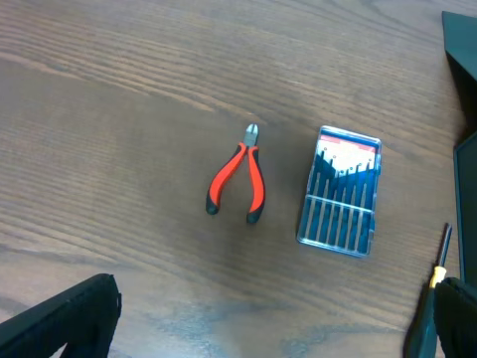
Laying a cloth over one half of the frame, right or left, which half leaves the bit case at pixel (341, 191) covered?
Right.
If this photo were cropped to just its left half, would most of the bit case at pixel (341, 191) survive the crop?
No.
